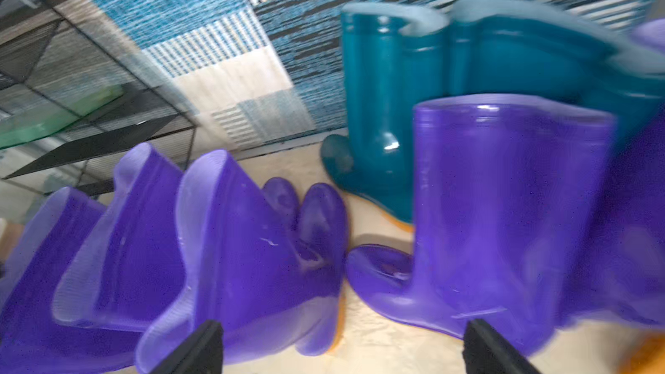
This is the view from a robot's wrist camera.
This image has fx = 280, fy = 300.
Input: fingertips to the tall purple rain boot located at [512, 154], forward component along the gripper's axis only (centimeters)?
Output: 15.0 cm along the approach axis.
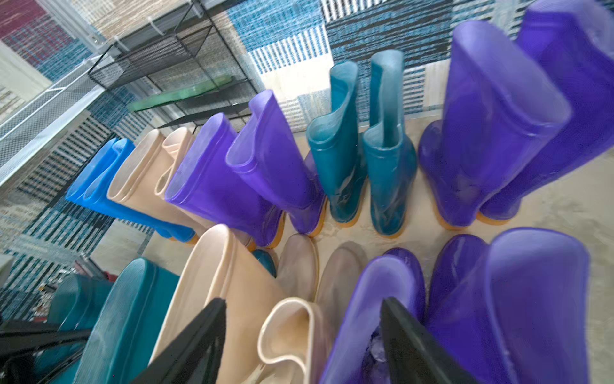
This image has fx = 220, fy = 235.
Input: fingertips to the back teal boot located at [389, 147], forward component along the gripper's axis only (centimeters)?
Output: 15.9 cm along the approach axis.
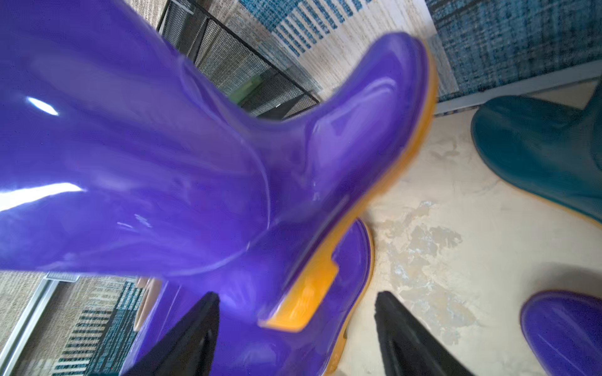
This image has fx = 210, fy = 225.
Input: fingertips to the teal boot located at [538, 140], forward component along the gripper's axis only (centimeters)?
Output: 13.9 cm along the approach axis.
